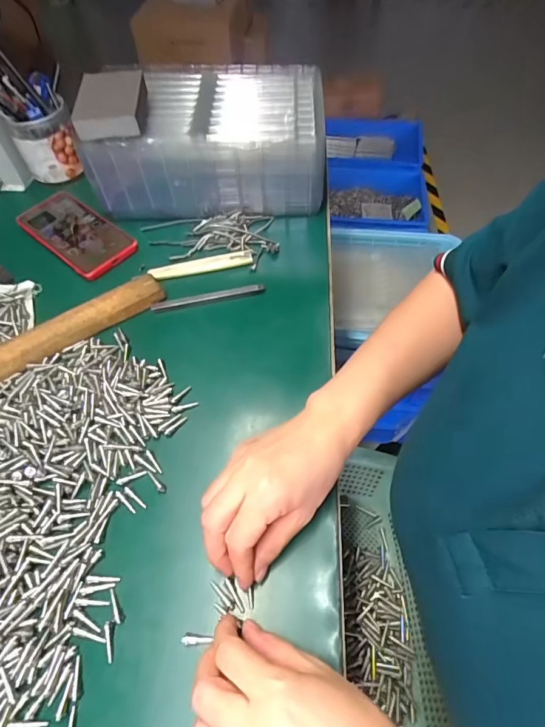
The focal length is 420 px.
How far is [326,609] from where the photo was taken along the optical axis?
0.971 ft

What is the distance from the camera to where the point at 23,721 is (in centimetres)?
26.7

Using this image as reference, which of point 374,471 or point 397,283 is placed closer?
point 374,471

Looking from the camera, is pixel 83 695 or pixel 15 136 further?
pixel 15 136

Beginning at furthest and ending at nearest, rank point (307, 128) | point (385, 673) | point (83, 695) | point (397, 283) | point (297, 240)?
point (397, 283), point (297, 240), point (307, 128), point (385, 673), point (83, 695)

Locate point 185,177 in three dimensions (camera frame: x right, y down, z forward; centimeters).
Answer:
(-10.0, -21.3, 48.3)

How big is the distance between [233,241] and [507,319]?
1.122 feet

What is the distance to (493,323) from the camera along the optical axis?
0.253m

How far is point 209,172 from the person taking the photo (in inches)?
18.81

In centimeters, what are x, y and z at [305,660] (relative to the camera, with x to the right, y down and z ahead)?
(2.0, 18.2, 25.8)

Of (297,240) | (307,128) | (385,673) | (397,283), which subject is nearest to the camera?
(385,673)

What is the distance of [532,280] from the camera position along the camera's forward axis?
0.228 metres

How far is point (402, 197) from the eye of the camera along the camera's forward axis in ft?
4.909

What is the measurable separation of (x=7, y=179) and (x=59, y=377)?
0.344m

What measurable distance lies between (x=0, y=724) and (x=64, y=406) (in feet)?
0.731

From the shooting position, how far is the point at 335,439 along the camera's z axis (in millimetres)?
319

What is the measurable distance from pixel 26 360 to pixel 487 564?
16.46 inches

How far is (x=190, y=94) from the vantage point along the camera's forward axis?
504mm

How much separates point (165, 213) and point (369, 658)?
1.732ft

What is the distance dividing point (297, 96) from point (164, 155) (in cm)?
19.0

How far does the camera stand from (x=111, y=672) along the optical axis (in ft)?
0.930

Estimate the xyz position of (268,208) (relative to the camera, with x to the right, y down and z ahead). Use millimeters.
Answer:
(-5, -194, 529)
